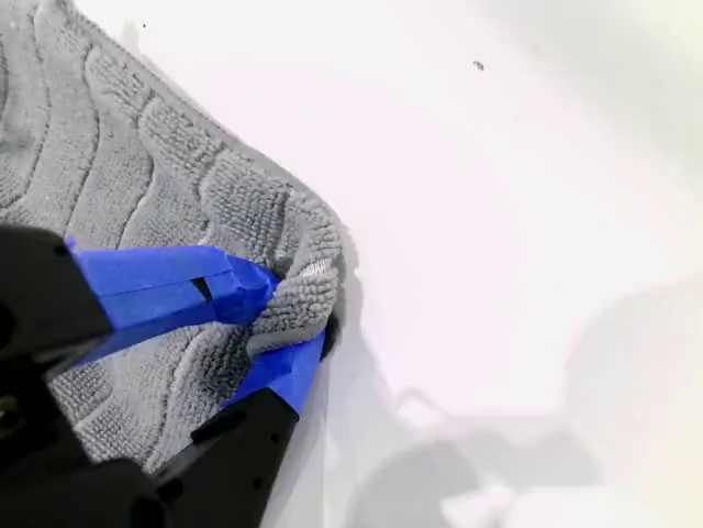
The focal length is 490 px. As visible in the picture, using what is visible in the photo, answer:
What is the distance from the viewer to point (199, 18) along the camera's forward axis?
0.142 metres

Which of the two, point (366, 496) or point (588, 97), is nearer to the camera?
point (588, 97)

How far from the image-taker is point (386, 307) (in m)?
0.126

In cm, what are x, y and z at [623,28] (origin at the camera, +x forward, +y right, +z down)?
(8.9, 4.8, -4.2)

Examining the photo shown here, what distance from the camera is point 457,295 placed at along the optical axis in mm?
116

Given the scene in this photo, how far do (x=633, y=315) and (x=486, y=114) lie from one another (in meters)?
0.050

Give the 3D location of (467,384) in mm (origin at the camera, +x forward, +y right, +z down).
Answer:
(119, 27, 29)

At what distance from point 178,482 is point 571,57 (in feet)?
0.338

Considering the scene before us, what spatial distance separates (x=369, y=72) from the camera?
0.115 metres

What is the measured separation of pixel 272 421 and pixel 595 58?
0.311ft

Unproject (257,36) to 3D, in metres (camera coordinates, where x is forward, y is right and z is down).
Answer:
(0.131, -0.026, -0.060)

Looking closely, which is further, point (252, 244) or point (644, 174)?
point (252, 244)

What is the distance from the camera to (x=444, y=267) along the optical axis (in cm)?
11.6

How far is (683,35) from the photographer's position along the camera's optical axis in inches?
3.36

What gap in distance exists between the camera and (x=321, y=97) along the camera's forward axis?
12.3cm

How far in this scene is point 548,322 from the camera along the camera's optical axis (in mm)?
107

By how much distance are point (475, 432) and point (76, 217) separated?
15.1cm

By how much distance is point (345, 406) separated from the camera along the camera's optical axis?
0.140 m

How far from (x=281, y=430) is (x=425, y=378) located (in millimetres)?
39

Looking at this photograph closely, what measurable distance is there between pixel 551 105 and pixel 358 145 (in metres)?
0.044

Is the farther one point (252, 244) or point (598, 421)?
point (252, 244)
